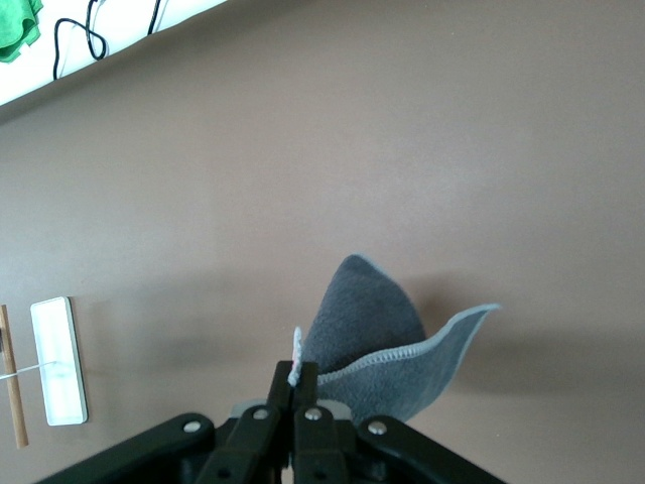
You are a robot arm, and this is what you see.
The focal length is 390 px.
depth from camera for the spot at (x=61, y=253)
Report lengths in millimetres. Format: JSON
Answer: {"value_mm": 753}
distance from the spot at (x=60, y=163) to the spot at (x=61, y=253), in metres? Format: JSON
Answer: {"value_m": 0.175}
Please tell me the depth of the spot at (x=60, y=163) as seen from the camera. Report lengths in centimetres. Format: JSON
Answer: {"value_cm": 75.3}
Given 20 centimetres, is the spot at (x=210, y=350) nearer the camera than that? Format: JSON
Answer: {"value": false}
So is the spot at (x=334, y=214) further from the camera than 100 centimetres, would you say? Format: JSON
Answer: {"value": false}
